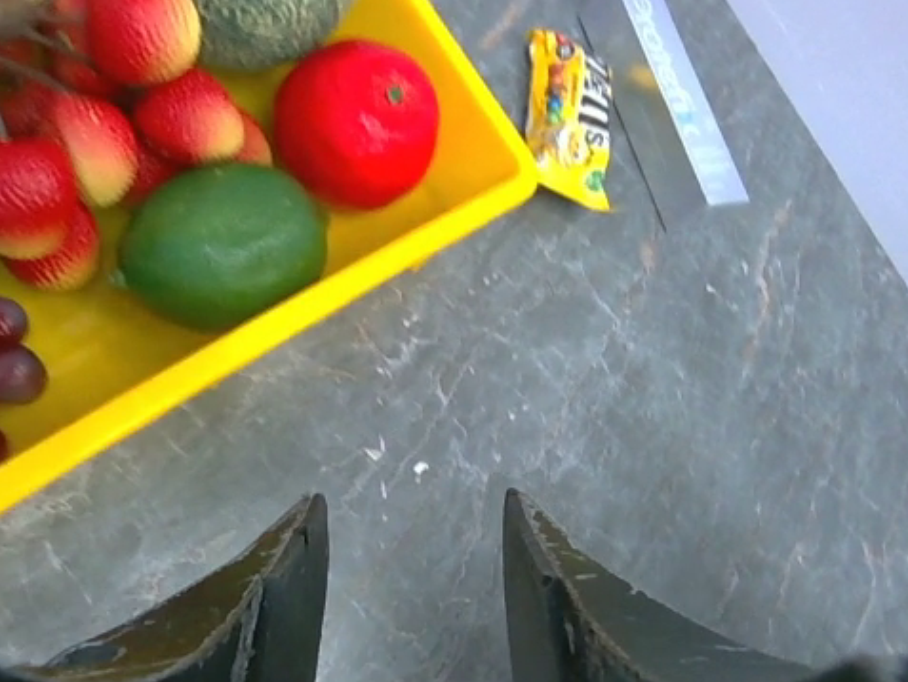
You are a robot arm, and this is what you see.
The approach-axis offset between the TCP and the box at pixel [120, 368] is 5 inches.
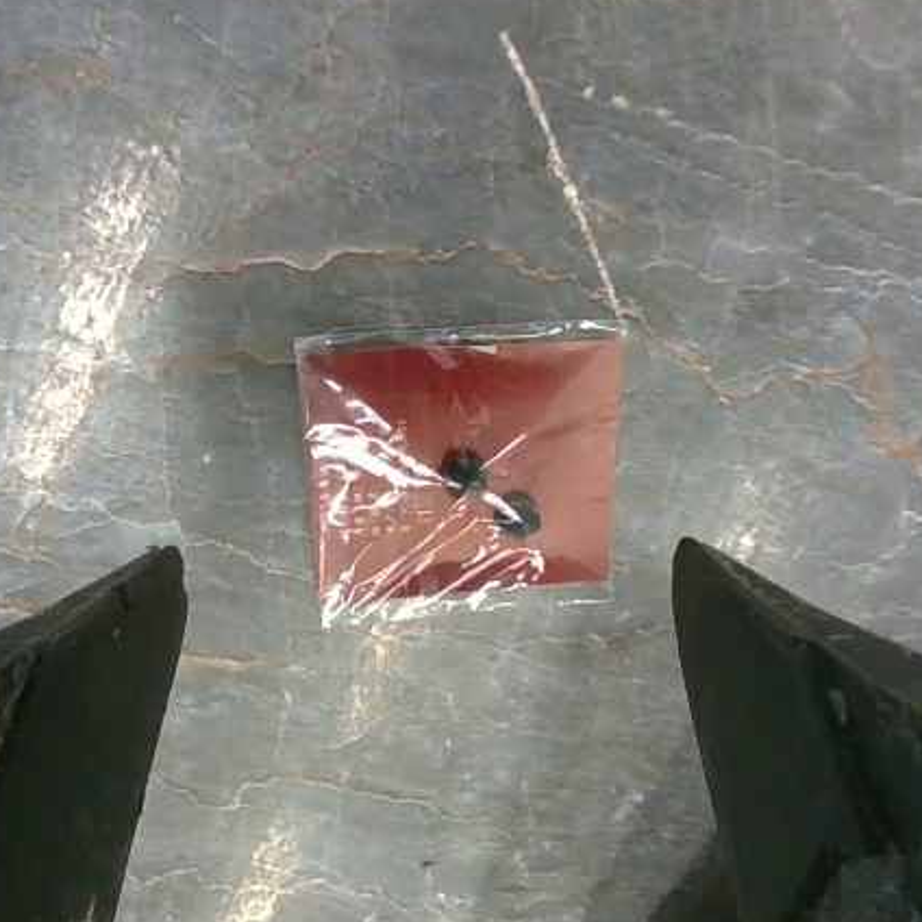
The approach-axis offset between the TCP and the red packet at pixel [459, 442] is 2 inches.
